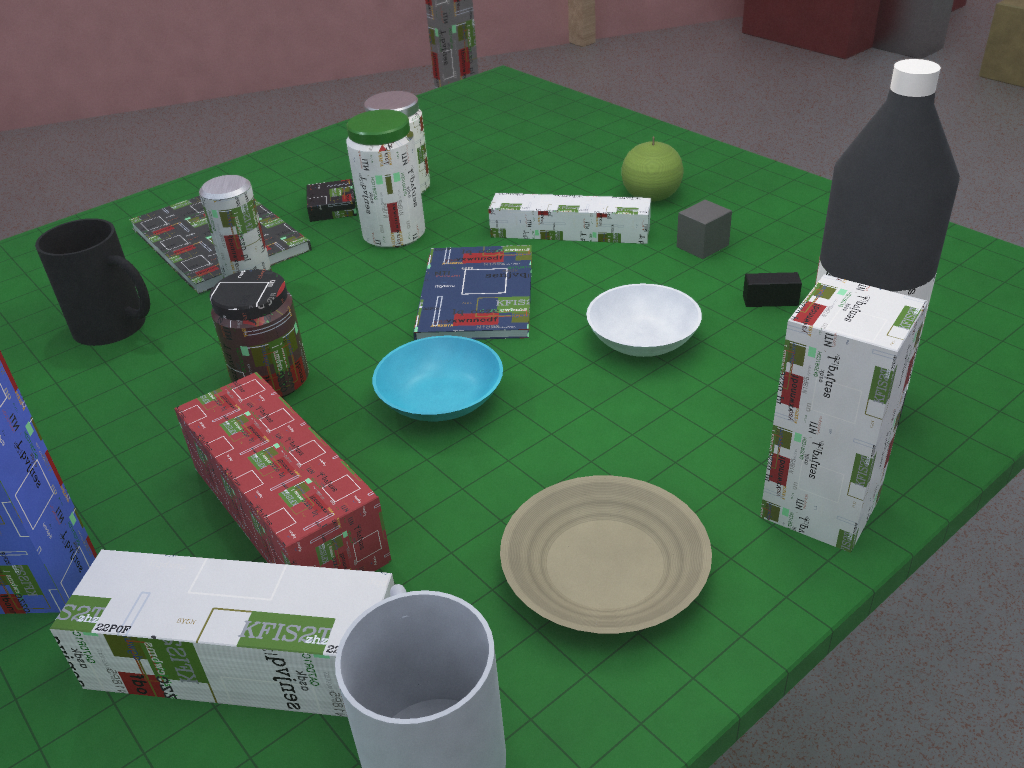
* **range the jar at 259,329 to the bowl at 438,377 (mm):** 174
* **distance the box at 282,480 to the book at 476,293 (mm):** 375
* **distance camera to the box at 282,480 (mm):** 715
* **the bowl at 438,377 depth (mm):** 919
* **more distant: the jar at 259,329 or the surface at 659,157:** surface at 659,157
* **the surface at 909,364 distance from the surface at 215,198 (mm):** 680
* **line length the surface at 31,271 to the surface at 659,157 (mm):** 767
